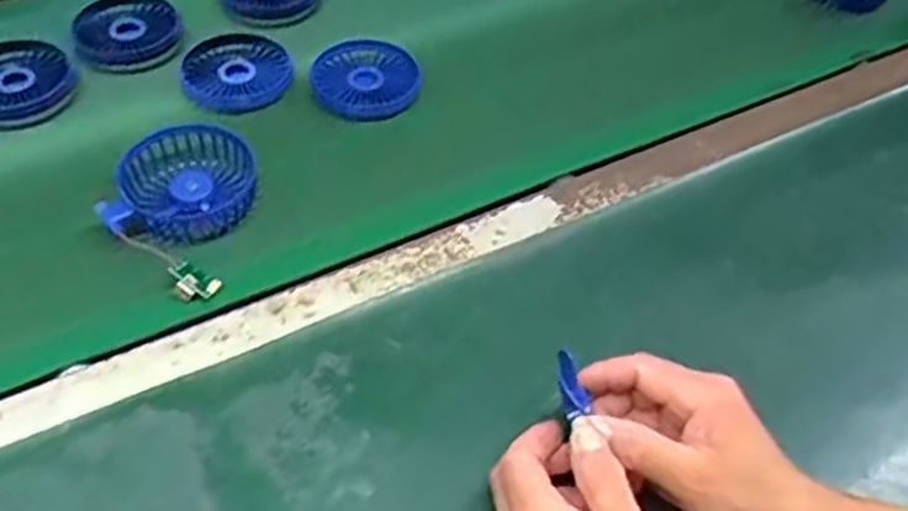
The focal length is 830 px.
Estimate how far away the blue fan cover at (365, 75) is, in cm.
67.3
